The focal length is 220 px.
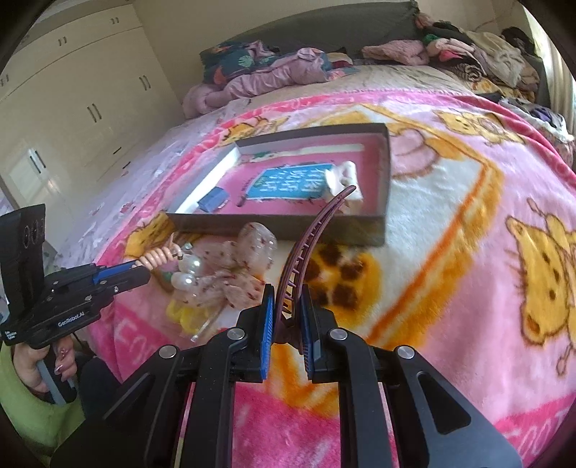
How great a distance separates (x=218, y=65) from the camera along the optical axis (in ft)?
3.647

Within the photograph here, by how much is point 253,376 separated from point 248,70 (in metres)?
1.567

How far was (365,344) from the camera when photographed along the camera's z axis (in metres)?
0.070

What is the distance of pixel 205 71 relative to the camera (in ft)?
3.884

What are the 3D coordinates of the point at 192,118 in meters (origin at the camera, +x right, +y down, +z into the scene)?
(-0.740, -0.940, 1.460)

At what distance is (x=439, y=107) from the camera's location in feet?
1.286

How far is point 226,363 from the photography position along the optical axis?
62mm

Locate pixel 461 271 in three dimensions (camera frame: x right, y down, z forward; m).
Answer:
(0.151, 0.030, 0.145)

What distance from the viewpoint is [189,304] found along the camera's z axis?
19.6 cm

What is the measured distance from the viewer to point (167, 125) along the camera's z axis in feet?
7.314

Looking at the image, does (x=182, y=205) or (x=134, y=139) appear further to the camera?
(x=134, y=139)

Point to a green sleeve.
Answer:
(30,414)

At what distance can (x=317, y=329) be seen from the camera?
8.2 cm

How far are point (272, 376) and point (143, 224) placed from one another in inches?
15.75

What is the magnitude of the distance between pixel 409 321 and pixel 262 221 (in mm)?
168

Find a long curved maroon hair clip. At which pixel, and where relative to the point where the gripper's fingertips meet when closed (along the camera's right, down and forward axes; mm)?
(306,248), offset (10, -30, -12)

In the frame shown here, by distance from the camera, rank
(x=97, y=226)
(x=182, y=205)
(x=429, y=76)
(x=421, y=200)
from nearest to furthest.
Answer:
(x=421, y=200) → (x=182, y=205) → (x=97, y=226) → (x=429, y=76)

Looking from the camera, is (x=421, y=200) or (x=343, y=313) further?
(x=421, y=200)

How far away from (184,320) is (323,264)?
0.499 ft
